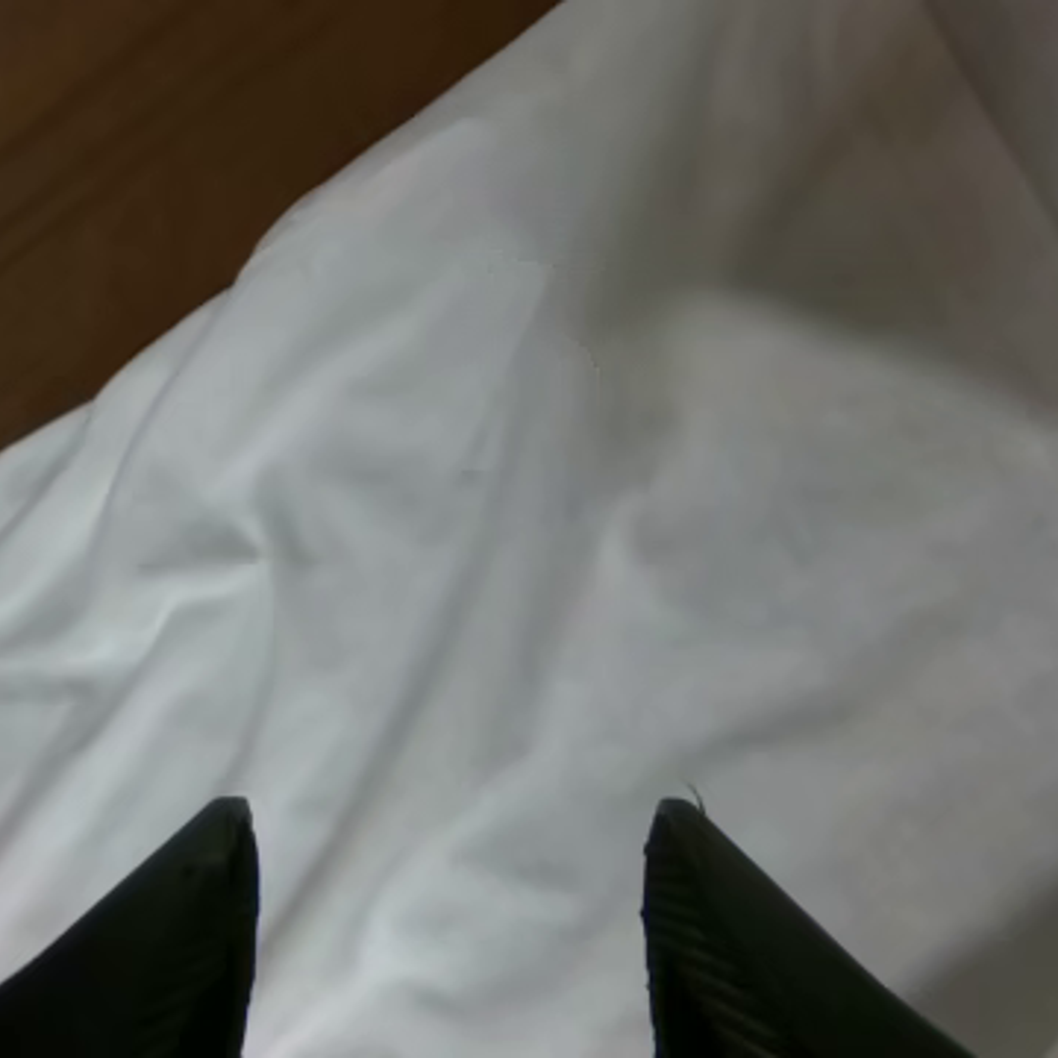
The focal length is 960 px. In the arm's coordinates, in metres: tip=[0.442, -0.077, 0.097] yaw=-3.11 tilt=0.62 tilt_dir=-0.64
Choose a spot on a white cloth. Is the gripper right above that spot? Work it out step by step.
White cloth: at (700, 504)
Spot straight below the gripper: (717, 677)
Gap right in the picture ≈ -0.004 m
Gap up in the picture ≈ 0.033 m
Picture right, in the arm's axes = (cos(yaw), sin(yaw)) = (cos(-3.11), sin(-3.11)) = (-1.000, -0.032)
Picture up, in the arm's axes = (-sin(yaw), cos(yaw)) = (0.032, -1.000)
Move = gap right · picture right + gap up · picture up = -0.004 · (-1.000, -0.032) + 0.033 · (0.032, -1.000) = (0.005, -0.033) m
Target = tip + move = (0.442, -0.077) + (0.005, -0.033) = (0.447, -0.110) m
Length of the move = √(0.005² + (-0.033)²) = 0.033 m
Lined up (within 0.02 m)? 0.033 ≥ 0.02, so no
